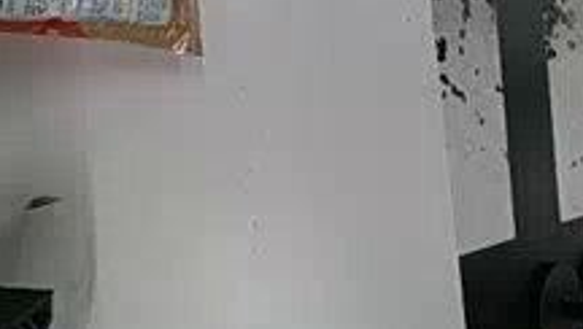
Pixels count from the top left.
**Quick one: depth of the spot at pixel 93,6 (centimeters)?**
27.4

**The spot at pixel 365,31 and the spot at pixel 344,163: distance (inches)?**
4.2

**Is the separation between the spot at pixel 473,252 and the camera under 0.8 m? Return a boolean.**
False

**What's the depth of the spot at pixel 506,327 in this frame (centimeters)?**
198.0

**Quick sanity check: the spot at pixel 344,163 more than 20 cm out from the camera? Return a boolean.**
True

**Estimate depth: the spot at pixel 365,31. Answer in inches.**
18.0

